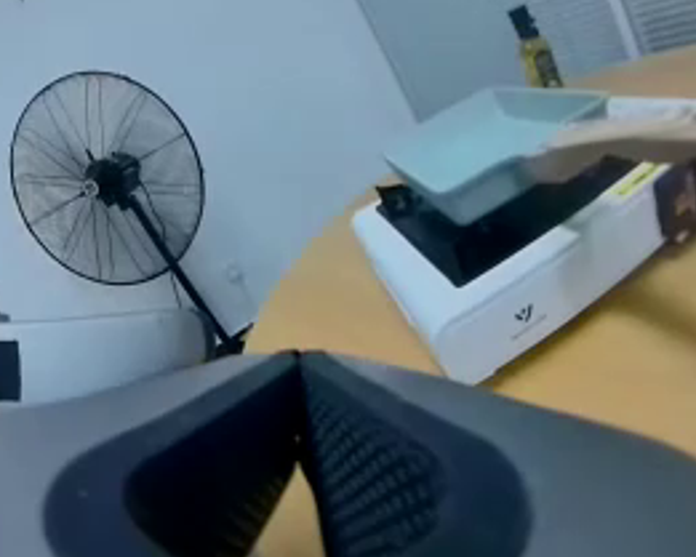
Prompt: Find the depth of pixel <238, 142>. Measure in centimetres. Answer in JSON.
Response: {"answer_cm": 166.0}

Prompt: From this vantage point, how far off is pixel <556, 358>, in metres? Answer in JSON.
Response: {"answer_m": 0.286}

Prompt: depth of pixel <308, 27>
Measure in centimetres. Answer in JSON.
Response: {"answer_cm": 159.7}

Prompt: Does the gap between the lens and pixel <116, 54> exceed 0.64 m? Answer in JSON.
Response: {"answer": true}

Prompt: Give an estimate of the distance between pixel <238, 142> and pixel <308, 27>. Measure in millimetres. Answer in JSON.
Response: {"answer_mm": 639}

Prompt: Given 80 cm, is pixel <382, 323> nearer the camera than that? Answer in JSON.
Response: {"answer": true}

